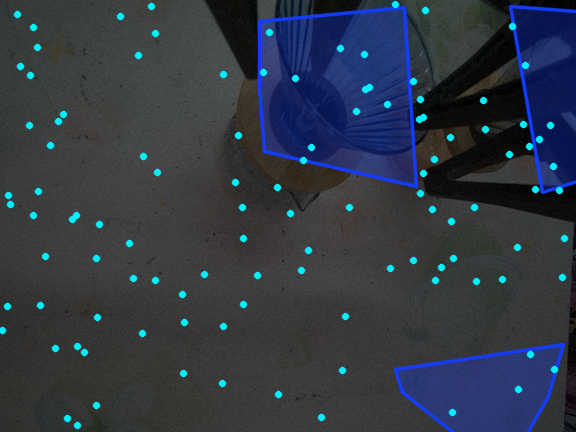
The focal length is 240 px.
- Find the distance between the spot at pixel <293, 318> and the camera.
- 28.6 cm
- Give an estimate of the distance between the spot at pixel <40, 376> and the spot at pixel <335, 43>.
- 31.1 cm
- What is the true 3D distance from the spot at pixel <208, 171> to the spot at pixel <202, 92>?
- 7.7 cm
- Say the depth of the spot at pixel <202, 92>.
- 24.4 cm
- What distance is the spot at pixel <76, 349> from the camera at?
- 21.4 cm
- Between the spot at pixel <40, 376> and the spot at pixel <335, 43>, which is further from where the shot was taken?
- the spot at pixel <40, 376>
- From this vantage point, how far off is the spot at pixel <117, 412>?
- 22.7 cm
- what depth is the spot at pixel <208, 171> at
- 24.8 cm
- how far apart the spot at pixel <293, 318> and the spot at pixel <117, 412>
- 18.1 cm
